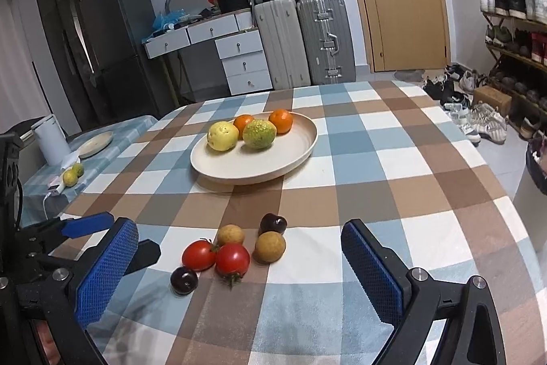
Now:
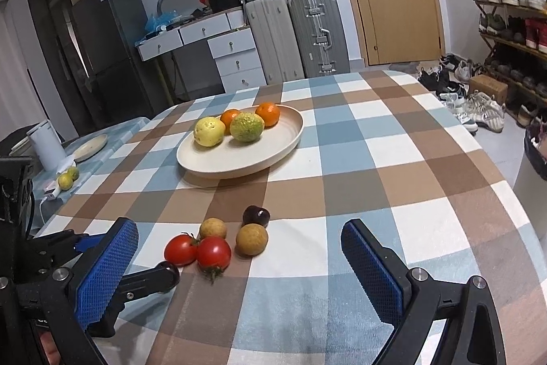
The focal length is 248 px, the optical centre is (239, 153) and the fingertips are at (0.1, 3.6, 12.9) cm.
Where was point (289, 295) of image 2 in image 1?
[305, 300]
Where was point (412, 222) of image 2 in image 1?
[420, 234]
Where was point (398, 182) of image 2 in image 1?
[407, 194]
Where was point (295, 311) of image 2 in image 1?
[311, 315]
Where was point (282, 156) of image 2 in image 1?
[297, 164]
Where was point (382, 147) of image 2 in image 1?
[393, 159]
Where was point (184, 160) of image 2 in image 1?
[198, 164]
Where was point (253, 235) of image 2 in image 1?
[273, 242]
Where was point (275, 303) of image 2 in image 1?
[292, 308]
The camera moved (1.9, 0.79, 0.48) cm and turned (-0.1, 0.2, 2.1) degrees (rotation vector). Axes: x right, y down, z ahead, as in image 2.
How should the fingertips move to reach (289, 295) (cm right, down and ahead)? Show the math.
In image 1: (305, 300)
Lens distortion: too large to triangulate
Estimated depth ≈ 16.4 cm
Right of the camera ≈ 3.8 cm
Down from the camera ≈ 10.8 cm
From the fingertips = (right, down, depth) - fingertips = (3.8, 10.8, 16.4) - (0.1, 3.6, 12.9) = (3.7, 7.2, 3.5) cm
Between the fingers? no
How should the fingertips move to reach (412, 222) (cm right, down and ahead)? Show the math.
In image 1: (420, 234)
Lens distortion: too large to triangulate
Estimated depth ≈ 17.6 cm
Right of the camera ≈ 15.5 cm
Down from the camera ≈ 6.2 cm
From the fingertips = (right, down, depth) - fingertips = (15.5, 6.2, 17.6) - (0.1, 3.6, 12.9) = (15.4, 2.6, 4.7) cm
Between the fingers? no
